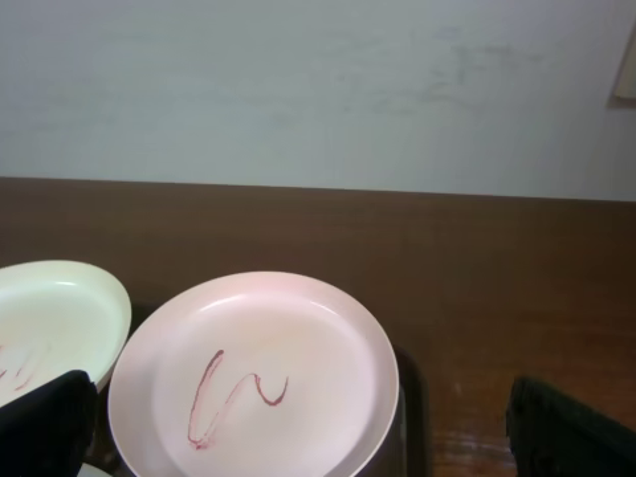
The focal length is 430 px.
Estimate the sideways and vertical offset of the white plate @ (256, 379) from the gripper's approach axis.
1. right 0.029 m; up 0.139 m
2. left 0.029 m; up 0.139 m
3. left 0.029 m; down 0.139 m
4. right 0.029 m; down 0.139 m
3
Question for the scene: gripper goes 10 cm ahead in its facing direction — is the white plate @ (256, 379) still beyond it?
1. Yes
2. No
1
